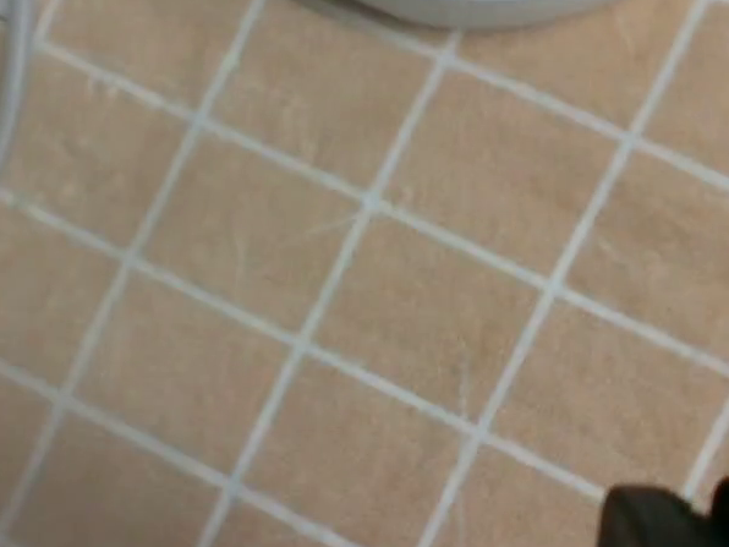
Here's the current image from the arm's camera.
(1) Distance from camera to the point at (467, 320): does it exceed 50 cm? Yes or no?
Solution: no
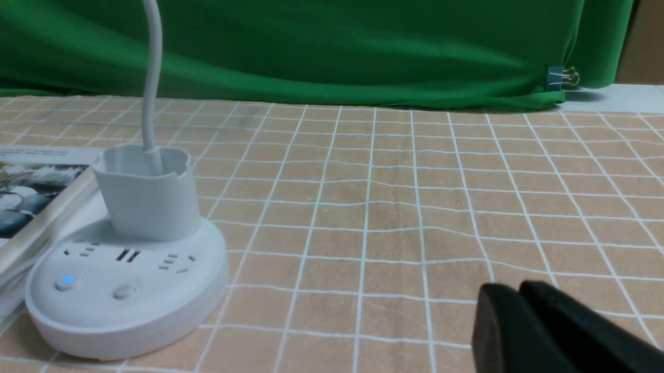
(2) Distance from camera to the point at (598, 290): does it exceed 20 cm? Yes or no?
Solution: yes
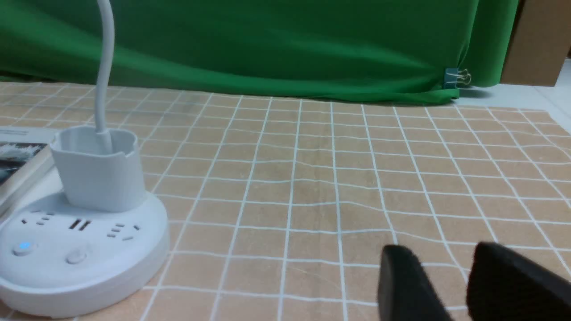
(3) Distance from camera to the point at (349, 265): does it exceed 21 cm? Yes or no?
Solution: yes
